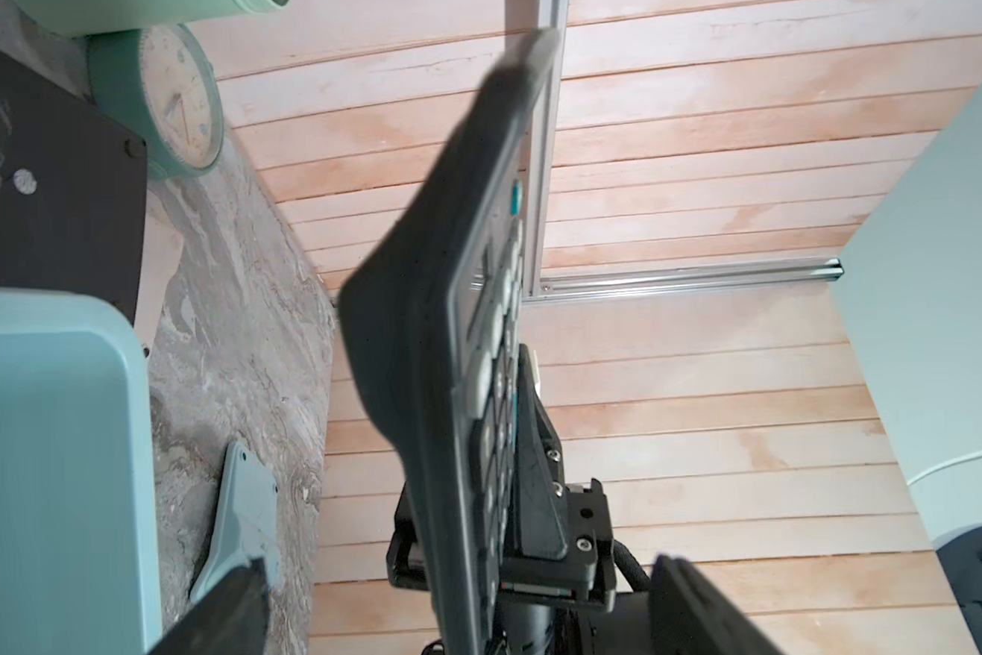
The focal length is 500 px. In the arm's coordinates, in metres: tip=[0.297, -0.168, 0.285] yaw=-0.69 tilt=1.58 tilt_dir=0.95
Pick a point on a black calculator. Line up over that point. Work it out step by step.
Black calculator: at (449, 319)
Going straight down, the gripper lands: left of the image
Error right in the image ≈ -0.050 m (measured parallel to the ground, though from here the point appears right of the landing spot)
Error up in the image ≈ 0.000 m
Image right, in the arm's axes = (cos(yaw), sin(yaw)) = (cos(-0.69), sin(-0.69)) = (0.771, -0.637)
Image up, in the arm's axes = (-sin(yaw), cos(yaw)) = (0.637, 0.771)
Move = error right × image right + error up × image up = -0.050 × (0.771, -0.637) + 0.000 × (0.637, 0.771) = (-0.039, 0.032) m
New position = tip + move = (0.297, -0.168) + (-0.039, 0.032) = (0.258, -0.136) m
Distance to move = √((-0.039)² + 0.032²) = 0.050 m
Already lined up (within 0.02 m)? 0.050 ≥ 0.02, so no
